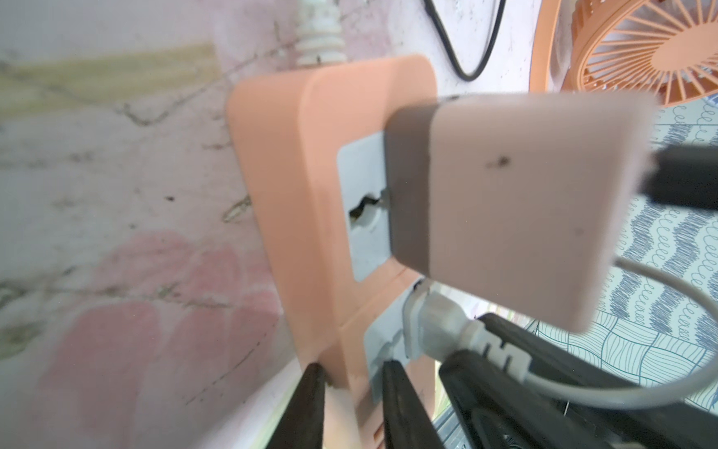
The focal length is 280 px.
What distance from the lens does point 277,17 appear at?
0.071m

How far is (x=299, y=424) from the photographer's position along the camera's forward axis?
6.8 cm

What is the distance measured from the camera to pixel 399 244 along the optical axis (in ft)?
0.256

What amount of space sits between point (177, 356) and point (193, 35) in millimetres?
74

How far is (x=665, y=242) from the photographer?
0.523m

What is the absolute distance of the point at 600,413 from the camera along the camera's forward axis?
0.074 m

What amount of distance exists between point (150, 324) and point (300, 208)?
46mm

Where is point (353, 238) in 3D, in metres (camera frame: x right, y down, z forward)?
(-0.002, 0.003, 0.068)

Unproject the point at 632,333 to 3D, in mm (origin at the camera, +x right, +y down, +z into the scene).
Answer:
(536, 201, 555)

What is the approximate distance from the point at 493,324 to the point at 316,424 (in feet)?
0.206

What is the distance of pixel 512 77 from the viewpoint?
19.9 centimetres

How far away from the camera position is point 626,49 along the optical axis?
0.214 meters

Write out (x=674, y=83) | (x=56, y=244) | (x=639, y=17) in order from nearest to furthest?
1. (x=56, y=244)
2. (x=639, y=17)
3. (x=674, y=83)

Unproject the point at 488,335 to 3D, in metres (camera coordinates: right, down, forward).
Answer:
(0.041, 0.033, 0.089)

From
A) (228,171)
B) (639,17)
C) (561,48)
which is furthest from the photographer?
(561,48)

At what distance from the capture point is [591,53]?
21.6 cm

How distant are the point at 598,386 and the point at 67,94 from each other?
137 mm

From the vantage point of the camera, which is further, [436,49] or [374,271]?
[436,49]

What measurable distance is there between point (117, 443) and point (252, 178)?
7.0cm

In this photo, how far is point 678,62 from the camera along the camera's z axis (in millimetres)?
212

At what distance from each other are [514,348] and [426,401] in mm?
62

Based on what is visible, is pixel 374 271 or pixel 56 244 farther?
pixel 374 271

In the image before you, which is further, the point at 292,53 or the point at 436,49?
the point at 436,49
